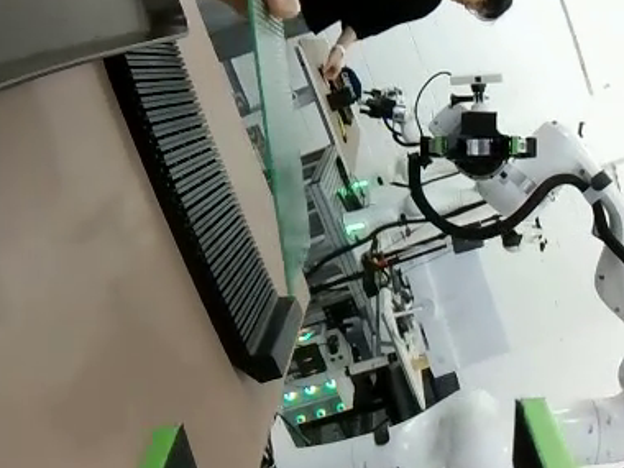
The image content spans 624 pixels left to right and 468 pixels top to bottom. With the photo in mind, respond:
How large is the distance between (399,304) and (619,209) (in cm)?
196.7

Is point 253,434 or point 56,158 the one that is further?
point 253,434

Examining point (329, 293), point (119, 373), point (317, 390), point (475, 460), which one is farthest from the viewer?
point (317, 390)

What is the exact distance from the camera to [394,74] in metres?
4.223

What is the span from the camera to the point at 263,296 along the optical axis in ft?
2.452

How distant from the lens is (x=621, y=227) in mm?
845

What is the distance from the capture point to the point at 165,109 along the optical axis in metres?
0.627

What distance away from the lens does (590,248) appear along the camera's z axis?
14.205 ft

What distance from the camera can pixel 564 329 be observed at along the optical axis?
14.923 ft

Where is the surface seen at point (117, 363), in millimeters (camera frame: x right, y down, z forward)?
(-150, 97, 429)

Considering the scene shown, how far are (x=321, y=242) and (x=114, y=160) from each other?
6.867ft

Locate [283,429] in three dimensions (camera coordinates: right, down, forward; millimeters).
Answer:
(-55, 355, 1037)

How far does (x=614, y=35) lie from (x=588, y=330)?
2.349 metres

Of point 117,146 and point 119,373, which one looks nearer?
point 119,373

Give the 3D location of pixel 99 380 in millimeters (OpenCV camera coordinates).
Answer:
(-155, 103, 400)

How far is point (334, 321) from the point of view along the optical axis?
2793mm

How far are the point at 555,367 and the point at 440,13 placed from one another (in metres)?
2.791

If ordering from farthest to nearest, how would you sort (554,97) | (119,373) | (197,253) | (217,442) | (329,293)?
(554,97), (329,293), (197,253), (217,442), (119,373)

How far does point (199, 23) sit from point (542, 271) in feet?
13.386

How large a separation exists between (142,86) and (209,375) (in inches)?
11.92

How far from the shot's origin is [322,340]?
9.482ft

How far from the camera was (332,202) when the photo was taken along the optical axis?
257.2 centimetres

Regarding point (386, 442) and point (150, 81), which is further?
point (386, 442)
